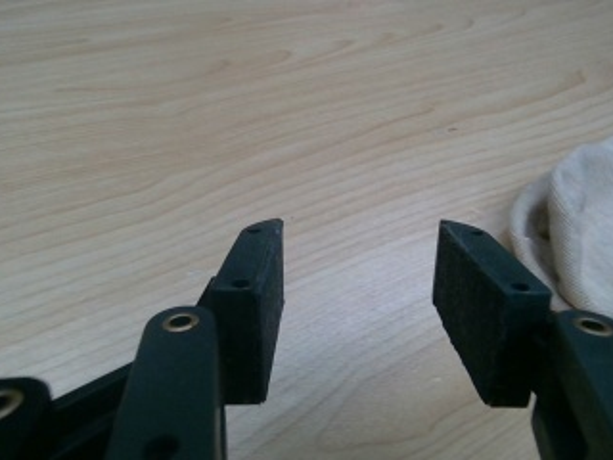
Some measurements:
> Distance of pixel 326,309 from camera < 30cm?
Yes
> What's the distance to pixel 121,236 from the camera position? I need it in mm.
167mm
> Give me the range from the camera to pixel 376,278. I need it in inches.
6.3in
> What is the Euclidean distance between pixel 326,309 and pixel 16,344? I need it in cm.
10.2cm
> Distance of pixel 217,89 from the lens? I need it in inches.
9.6in
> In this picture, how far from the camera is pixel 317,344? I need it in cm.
14.2cm
